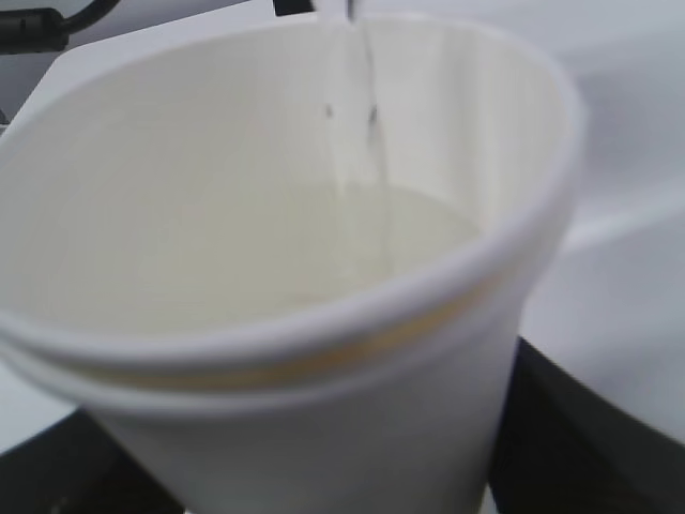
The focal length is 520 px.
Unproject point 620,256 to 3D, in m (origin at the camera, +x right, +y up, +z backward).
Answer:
(0.114, -0.008, -0.219)

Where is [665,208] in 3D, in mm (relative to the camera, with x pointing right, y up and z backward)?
(142, 13, -236)

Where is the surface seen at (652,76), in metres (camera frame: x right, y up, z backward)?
(0.189, 0.099, -0.326)

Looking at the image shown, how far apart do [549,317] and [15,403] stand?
0.220 metres

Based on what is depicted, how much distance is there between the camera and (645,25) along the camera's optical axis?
1.262 ft

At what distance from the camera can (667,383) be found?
0.173 m

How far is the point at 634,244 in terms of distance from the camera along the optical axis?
0.223m

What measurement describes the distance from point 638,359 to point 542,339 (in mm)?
31

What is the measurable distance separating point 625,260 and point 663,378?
5.7cm

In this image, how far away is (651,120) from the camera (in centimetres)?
29.0

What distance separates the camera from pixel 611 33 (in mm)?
384

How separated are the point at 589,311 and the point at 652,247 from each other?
4.6 centimetres

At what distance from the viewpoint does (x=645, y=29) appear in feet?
1.246

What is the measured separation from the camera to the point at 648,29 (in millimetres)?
379

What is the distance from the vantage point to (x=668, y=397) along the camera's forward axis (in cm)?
16.9

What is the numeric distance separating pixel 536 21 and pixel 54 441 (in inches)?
17.92

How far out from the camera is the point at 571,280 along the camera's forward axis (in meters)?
0.214

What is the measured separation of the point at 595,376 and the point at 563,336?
1.9cm
